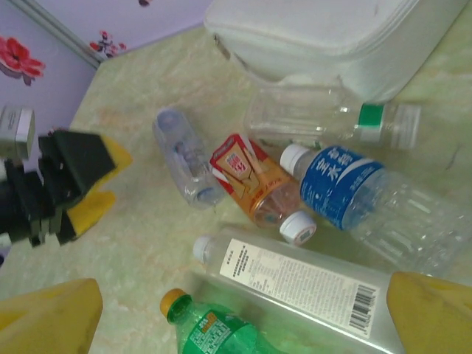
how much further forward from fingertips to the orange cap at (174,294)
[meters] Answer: Approx. 0.144 meters.
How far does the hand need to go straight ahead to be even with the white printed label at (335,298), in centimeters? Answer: About 7.6 centimeters, forward only.
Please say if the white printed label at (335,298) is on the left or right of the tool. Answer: Should be right.
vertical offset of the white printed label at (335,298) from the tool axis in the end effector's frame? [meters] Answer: Move 0.087 meters down.
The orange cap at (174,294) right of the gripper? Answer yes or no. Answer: No.
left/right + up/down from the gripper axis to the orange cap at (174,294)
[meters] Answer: It's 0.066 meters left and 0.157 meters down in the gripper's frame.
